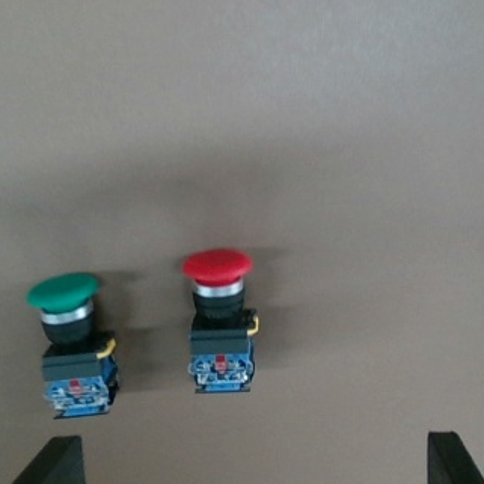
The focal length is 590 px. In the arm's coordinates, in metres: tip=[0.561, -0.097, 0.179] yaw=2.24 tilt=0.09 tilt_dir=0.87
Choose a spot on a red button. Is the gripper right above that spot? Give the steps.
Red button: at (216, 267)
Where the gripper would land: (267, 266)
Offset right in the image ≈ -0.028 m
Offset up in the image ≈ 0.007 m
Image right, in the arm's axes = (cos(yaw), sin(yaw)) = (cos(2.24), sin(2.24)) = (-0.620, 0.784)
Image up, in the arm's axes = (-sin(yaw), cos(yaw)) = (-0.784, -0.620)
Move = offset right · image right + offset up · image up = -0.028 · (-0.620, 0.784) + 0.007 · (-0.784, -0.620) = (0.012, -0.026) m
Target = tip + move = (0.561, -0.097) + (0.012, -0.026) = (0.573, -0.123) m
Distance to move = √(0.012² + (-0.026)²) = 0.029 m
Lined up (within 0.02 m)? 0.029 ≥ 0.02, so no
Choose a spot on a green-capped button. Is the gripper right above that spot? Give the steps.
Green-capped button: at (58, 296)
Where the gripper would land: (267, 266)
Offset right in the image ≈ -0.115 m
Offset up in the image ≈ -0.007 m
Image right, in the arm's axes = (cos(yaw), sin(yaw)) = (cos(2.24), sin(2.24)) = (-0.620, 0.784)
Image up, in the arm's axes = (-sin(yaw), cos(yaw)) = (-0.784, -0.620)
Move = offset right · image right + offset up · image up = -0.115 · (-0.620, 0.784) + (-0.007) · (-0.784, -0.620) = (0.077, -0.086) m
Target = tip + move = (0.561, -0.097) + (0.077, -0.086) = (0.638, -0.183) m
Distance to move = √(0.077² + (-0.086)²) = 0.115 m
Lined up (within 0.02 m)? 0.115 ≥ 0.02, so no
